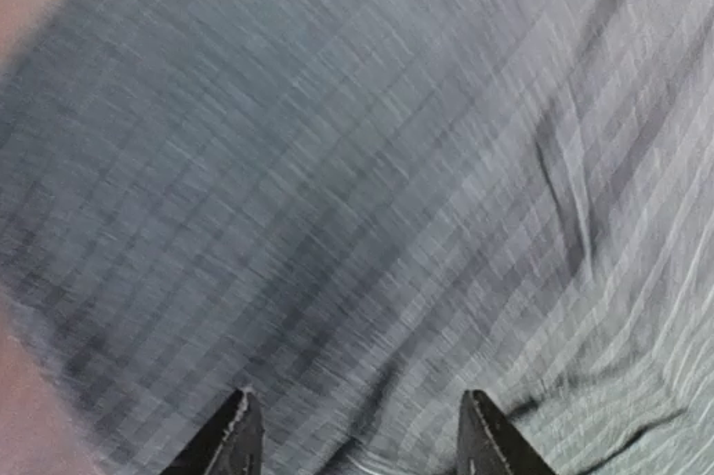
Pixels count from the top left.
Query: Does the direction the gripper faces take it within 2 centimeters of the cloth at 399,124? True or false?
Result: False.
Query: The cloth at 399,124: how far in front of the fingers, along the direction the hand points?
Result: Approximately 7.1 centimeters.
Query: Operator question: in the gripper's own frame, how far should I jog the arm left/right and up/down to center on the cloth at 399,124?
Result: 1.2 centimeters right, then 4.2 centimeters up.
